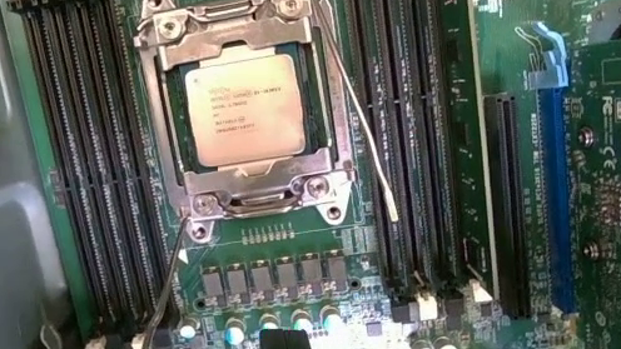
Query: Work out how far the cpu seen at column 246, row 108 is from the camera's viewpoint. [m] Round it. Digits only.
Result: 0.19
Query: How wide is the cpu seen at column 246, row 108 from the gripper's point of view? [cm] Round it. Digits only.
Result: 4
